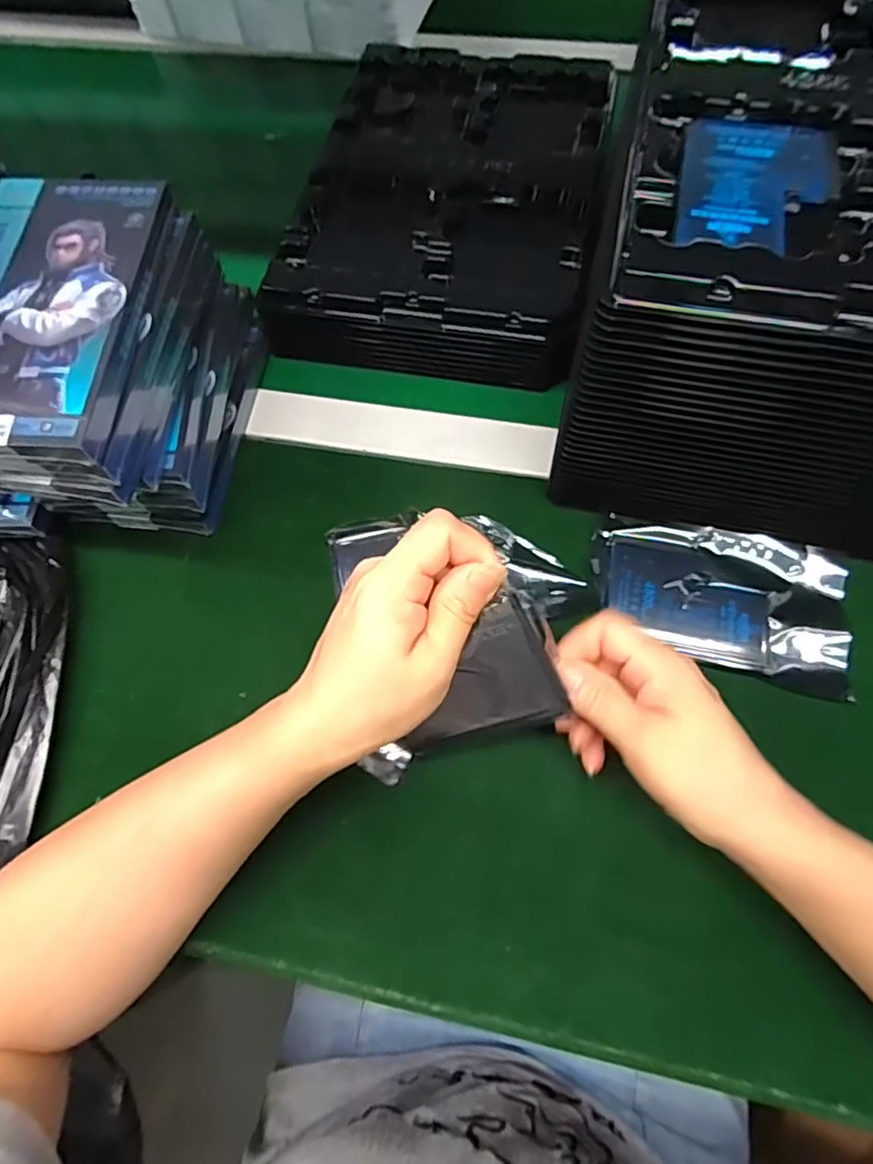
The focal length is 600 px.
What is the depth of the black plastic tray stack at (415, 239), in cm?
45.7
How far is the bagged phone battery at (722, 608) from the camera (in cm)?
34.7
